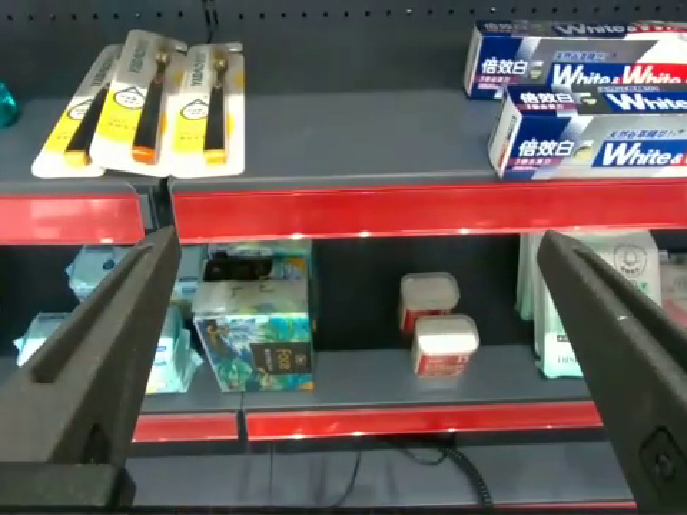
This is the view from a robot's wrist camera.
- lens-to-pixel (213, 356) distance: 58.0 cm
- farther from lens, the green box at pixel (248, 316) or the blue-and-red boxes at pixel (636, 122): the green box
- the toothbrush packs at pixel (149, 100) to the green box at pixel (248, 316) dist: 24.7 cm
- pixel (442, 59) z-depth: 50.2 cm
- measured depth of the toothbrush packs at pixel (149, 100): 39.7 cm
